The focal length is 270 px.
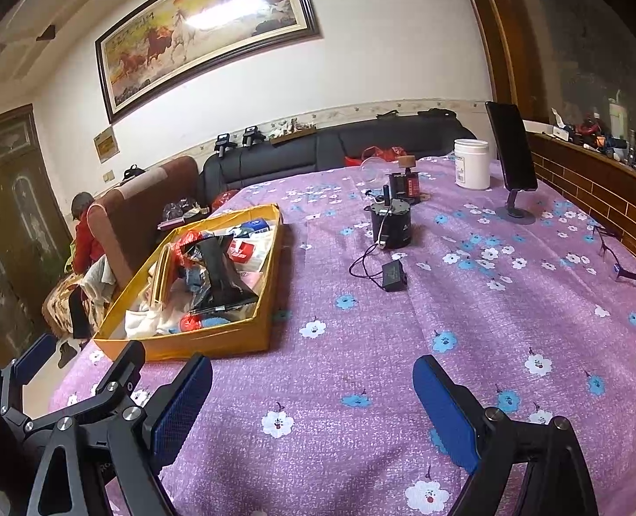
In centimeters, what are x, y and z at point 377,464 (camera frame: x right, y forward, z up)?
(3.6, 12.1, -12.0)

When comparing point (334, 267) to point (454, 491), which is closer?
point (454, 491)

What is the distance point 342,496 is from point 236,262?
0.991 ft

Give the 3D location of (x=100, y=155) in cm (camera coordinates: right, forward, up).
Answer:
(-206.1, 182.4, 104.3)

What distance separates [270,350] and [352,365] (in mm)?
80

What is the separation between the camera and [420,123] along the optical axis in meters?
1.479

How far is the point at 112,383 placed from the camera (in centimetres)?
9.6

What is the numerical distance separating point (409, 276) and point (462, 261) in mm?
76

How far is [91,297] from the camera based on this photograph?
3.824 feet

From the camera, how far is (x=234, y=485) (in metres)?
0.122

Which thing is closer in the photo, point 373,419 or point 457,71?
point 373,419

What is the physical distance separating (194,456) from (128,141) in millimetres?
2548

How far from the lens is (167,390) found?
0.079 m

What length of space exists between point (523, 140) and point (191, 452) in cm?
60.4

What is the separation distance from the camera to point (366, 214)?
0.471 m

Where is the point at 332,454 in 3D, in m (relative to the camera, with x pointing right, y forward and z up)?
(0.009, 0.134, -0.120)

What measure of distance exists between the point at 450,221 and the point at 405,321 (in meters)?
0.237

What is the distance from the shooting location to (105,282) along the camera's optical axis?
117.5cm

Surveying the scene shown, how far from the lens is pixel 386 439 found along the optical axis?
0.133 m

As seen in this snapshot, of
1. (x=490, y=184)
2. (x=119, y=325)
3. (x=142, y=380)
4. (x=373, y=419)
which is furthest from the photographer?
(x=490, y=184)

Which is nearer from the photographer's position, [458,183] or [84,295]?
[458,183]

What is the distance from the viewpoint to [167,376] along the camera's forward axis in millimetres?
225

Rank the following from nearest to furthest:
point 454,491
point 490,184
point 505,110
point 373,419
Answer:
point 454,491
point 373,419
point 505,110
point 490,184
